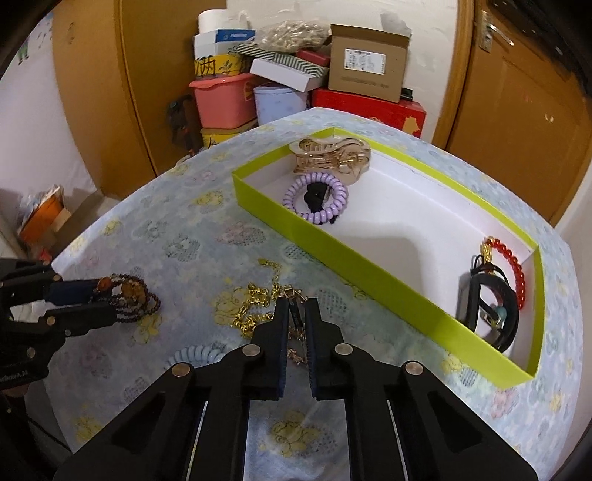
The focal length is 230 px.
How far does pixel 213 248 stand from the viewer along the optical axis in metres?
0.17

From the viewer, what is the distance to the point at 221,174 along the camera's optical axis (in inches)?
9.17

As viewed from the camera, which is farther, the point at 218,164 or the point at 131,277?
the point at 218,164

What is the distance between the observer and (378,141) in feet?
0.98

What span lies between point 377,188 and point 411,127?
0.62 meters

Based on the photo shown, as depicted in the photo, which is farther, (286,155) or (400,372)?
(286,155)

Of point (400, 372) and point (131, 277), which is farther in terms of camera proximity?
point (131, 277)

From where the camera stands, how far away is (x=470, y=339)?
0.09 metres

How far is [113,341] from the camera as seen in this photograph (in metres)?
0.11

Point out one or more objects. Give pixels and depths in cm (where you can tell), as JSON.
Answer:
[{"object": "red bead bracelet", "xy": [515, 265]}, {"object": "shallow lime-green box", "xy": [333, 255], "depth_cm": 14.0}, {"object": "lilac coil hair tie", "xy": [316, 197]}, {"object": "clear amber hair clip", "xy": [333, 155]}]

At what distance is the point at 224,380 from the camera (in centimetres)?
6.2

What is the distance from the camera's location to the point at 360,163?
0.21 m

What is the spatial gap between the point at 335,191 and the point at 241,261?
93mm

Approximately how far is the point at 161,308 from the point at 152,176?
77.0 cm

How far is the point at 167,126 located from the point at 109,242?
2.279 feet

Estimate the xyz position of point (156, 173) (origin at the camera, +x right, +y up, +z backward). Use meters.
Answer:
(-0.514, 0.275, -0.697)

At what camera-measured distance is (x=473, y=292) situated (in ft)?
0.39

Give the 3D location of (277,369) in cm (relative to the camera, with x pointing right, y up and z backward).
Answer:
(-0.6, -4.3, -7.2)
